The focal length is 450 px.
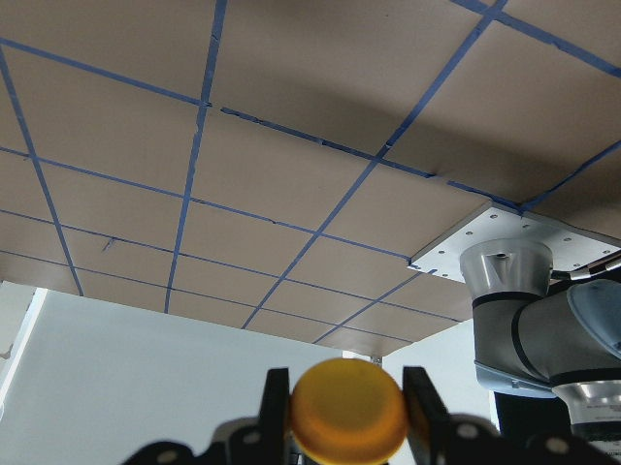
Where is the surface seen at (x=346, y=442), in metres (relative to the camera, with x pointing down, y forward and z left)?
(0.065, 0.140, -0.011)

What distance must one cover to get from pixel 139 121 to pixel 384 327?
33.60 inches

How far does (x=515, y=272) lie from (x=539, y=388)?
6.93 inches

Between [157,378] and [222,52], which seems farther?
[157,378]

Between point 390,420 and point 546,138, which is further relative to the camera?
point 546,138

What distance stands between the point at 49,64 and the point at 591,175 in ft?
2.252

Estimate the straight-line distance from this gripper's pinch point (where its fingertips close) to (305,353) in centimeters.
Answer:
158.0

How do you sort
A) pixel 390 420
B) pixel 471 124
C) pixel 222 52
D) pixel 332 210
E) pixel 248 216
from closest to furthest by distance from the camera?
pixel 390 420
pixel 222 52
pixel 471 124
pixel 332 210
pixel 248 216

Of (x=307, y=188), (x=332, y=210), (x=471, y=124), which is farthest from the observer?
(x=332, y=210)

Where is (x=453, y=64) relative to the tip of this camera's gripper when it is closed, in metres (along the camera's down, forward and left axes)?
(-0.231, 0.299, -0.133)

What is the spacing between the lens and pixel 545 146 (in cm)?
54.7

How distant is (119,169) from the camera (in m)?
0.704

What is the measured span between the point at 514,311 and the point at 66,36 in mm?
687

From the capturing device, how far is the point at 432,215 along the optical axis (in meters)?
0.712

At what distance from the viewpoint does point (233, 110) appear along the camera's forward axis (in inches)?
22.09

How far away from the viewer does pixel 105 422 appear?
1501 millimetres

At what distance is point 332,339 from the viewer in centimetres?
136.5

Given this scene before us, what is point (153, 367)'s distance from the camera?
62.42 inches

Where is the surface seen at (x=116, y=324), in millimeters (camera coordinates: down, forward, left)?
(323, 1611, 697)

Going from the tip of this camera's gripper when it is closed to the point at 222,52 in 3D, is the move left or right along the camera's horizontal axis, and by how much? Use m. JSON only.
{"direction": "left", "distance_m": 0.108}

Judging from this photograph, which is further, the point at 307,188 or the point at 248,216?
the point at 248,216

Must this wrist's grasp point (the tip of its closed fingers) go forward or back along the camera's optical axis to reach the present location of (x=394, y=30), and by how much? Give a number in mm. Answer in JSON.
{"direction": "forward", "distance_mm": 276}

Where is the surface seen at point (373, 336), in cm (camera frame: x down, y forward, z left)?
(29.6, 129.8, -17.7)

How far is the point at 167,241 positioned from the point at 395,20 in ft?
2.130

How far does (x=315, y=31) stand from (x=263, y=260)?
56.2cm

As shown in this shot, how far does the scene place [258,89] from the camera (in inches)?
20.68

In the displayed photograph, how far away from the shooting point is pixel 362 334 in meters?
1.291
